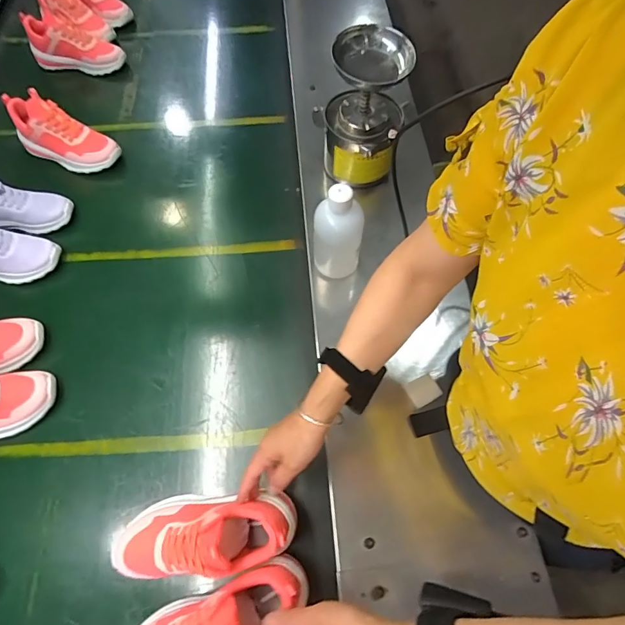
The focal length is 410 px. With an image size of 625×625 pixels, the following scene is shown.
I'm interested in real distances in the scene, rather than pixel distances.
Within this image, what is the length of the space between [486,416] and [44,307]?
0.727m

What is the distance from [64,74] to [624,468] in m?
1.373

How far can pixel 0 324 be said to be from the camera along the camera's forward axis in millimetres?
672

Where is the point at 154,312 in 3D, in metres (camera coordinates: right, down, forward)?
(-0.279, 0.000, 0.721)

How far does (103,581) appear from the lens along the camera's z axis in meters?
0.556

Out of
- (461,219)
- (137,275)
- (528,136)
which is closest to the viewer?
(528,136)

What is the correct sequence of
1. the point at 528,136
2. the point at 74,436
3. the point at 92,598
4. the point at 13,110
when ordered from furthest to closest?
1. the point at 13,110
2. the point at 74,436
3. the point at 92,598
4. the point at 528,136

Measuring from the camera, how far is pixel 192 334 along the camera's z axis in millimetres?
700

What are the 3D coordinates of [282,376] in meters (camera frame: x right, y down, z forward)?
(-0.051, 0.107, 0.682)

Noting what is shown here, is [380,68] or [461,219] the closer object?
[461,219]

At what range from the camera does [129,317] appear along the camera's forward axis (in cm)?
70.8

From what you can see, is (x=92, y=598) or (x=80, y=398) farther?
(x=80, y=398)

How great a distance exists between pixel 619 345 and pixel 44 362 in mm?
759

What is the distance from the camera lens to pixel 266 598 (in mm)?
499

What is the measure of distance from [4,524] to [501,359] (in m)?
0.689

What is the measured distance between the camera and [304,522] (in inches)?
22.47

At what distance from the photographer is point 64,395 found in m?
0.648

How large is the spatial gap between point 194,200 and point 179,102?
1.173 ft

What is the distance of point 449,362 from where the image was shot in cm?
64.4

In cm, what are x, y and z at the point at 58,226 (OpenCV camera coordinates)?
(-49.2, -16.6, 78.8)

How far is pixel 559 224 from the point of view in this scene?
0.254m

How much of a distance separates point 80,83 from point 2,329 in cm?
73.7

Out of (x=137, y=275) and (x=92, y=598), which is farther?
(x=137, y=275)
